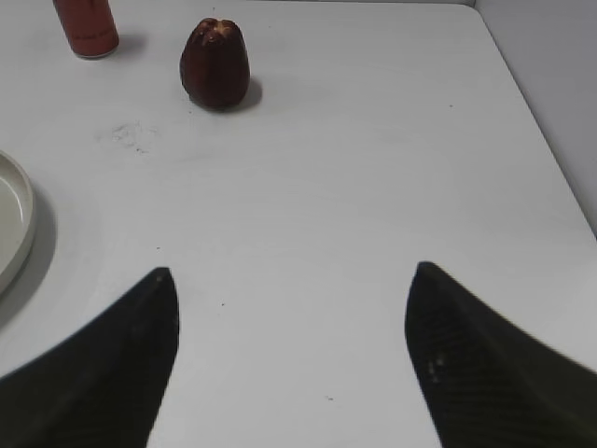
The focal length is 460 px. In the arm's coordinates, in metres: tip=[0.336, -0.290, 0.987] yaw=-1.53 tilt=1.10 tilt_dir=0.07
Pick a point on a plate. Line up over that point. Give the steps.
Plate: at (17, 200)
Spot straight below the gripper: below the picture
Error right in the picture: about -0.237 m
Error up in the picture: about 0.193 m
Picture right, in the arm's axes = (cos(yaw), sin(yaw)) = (cos(-1.53), sin(-1.53)) = (0.041, -0.999)
Picture up, in the arm's axes = (-sin(yaw), cos(yaw)) = (0.999, 0.041)
Move = error right * picture right + error up * picture up = -0.237 * (0.041, -0.999) + 0.193 * (0.999, 0.041) = (0.183, 0.245) m
Target = tip + move = (0.336, -0.290) + (0.183, 0.245) = (0.519, -0.045) m
Length of the move = sqrt(0.183^2 + 0.245^2) = 0.306 m
Already lined up (within 0.02 m)? 0.306 >= 0.02, so no
